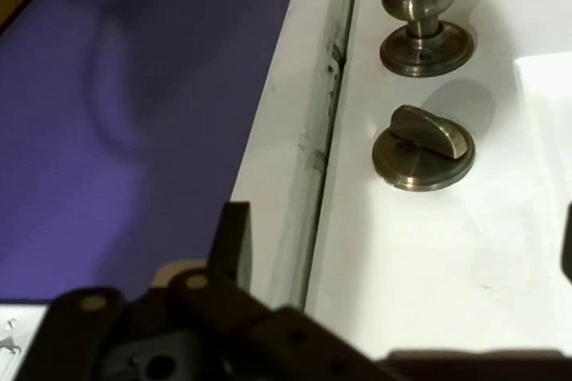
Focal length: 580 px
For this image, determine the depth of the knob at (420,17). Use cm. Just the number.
40

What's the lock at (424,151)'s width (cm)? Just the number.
6

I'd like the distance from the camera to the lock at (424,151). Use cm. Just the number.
35

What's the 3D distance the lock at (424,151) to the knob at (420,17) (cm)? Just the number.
11

